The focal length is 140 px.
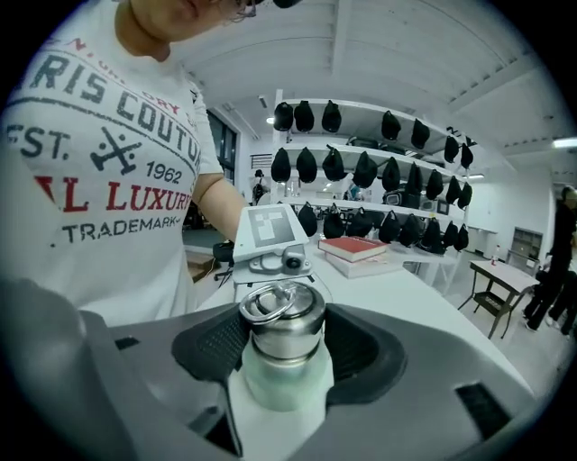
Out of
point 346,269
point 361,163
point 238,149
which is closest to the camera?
point 346,269

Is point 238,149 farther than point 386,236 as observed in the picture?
Yes

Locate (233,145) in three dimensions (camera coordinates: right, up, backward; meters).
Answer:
(-2.424, 3.918, -5.084)

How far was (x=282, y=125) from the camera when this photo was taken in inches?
33.21

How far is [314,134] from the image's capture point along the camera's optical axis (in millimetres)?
1294

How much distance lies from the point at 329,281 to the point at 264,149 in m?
7.113

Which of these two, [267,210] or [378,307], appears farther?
[378,307]

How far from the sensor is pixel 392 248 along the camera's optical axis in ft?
3.600

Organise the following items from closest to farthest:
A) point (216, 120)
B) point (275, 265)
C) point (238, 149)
point (275, 265) < point (216, 120) < point (238, 149)

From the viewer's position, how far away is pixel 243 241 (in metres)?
0.139

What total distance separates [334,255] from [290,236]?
0.345 meters

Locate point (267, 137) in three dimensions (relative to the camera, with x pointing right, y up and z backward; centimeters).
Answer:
(-102.3, 471.7, -570.7)

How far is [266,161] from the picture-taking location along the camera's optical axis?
6.092 metres

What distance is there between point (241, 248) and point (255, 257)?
2.2cm

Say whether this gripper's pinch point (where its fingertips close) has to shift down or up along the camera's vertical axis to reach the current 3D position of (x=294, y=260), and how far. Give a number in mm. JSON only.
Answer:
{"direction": "up", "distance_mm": 25}

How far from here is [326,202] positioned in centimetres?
96.0

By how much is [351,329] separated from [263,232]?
118mm

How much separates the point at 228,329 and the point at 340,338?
0.219ft

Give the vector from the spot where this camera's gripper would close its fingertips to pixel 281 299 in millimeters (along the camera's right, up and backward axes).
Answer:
(3, 12, 25)

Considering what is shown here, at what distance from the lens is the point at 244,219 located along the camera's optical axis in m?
0.150

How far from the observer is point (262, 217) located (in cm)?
15.6

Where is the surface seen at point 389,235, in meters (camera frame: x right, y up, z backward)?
(0.755, -0.005, -0.887)

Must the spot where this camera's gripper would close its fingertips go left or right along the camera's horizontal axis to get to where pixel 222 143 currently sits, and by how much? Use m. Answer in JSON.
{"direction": "left", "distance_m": 2.619}

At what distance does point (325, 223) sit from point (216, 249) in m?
1.123

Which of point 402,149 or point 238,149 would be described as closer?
point 402,149

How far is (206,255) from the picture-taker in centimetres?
177.8

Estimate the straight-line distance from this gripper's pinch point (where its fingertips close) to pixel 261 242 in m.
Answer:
0.061
